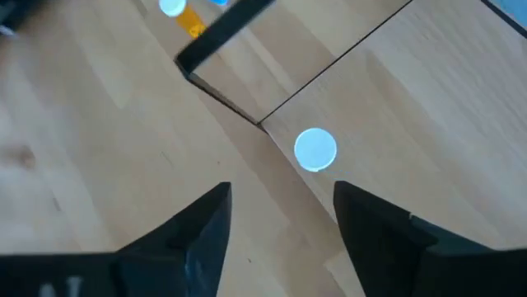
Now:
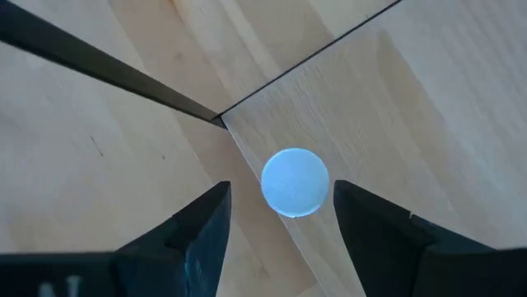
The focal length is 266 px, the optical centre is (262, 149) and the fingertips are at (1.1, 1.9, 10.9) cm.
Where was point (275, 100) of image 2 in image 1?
[297, 108]
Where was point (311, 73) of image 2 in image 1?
[322, 85]
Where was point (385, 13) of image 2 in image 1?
[370, 36]
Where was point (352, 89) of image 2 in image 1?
[351, 93]
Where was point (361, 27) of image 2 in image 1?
[354, 48]
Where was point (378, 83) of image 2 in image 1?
[370, 87]
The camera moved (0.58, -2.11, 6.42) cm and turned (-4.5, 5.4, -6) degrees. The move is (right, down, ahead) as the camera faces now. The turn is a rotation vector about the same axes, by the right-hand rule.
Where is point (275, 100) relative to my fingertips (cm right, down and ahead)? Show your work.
In image 1: (297, 108)
Lens distortion: small
With the camera's turn undone = (297, 108) rotated by (4.5, -5.4, 6) degrees = (277, 89)
Disparity in y = 89 - 100 = -11 px
Pixels from centre = 89 - 149 = -60 px
Depth = (focal length · move down - pixels from centre · move ahead) / disparity = (266 · (-2.11) - (-60) · 6.42) / (-11) = (-561.26 - (-385.2)) / (-11) = -176.06 / (-11) = 16.0 cm
Right of the camera = (x - centre x) · depth / focal length = (275 - 262) · 16.0 / 266 = 0.8 cm
Down from the camera = (y - centre y) · depth / focal length = (100 - 149) · 16.0 / 266 = -2.9 cm
Offset = (right, down, depth) - fingertips = (0.8, -2.9, 16.0) - (1.1, 1.9, 10.9) = (-0.3, -4.8, 5.1) cm
Between the fingers? no
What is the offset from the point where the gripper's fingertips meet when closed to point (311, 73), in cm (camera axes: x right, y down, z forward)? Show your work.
In image 1: (322, 85)
Lens distortion: small
With the camera's turn undone = (322, 85) rotated by (4.5, -5.4, 6) degrees = (305, 69)
Disparity in x = 305 - 311 = -6 px, too small to triangulate
Depth ≈ 15.3 cm
Right of the camera = (x - centre x) · depth / focal length = (311 - 262) · 15.3 / 266 = 2.8 cm
Down from the camera = (y - centre y) · depth / focal length = (73 - 149) · 15.3 / 266 = -4.4 cm
Offset = (right, down, depth) - fingertips = (2.8, -4.4, 15.3) - (1.1, 1.9, 10.9) = (1.7, -6.3, 4.4) cm
Between the fingers? no
